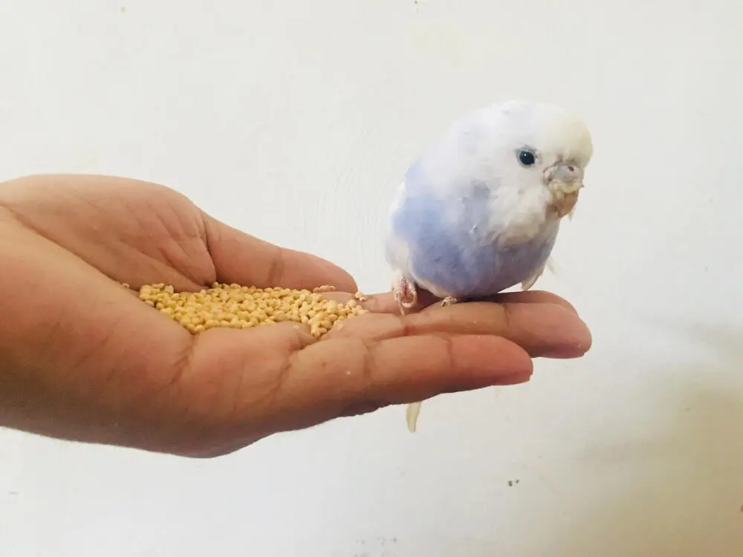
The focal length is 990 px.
What's the depth to the budgerigar located at (485, 205)?
A: 30 centimeters
B: 50 centimeters
=> A
please estimate depth for the point at (277, 411)
A: 14 centimeters
B: 20 centimeters
C: 40 centimeters
D: 28 centimeters
=> D
For this image, is the point at (499, 167) less than 70 centimeters away from the camera?
A: No
B: Yes
=> B
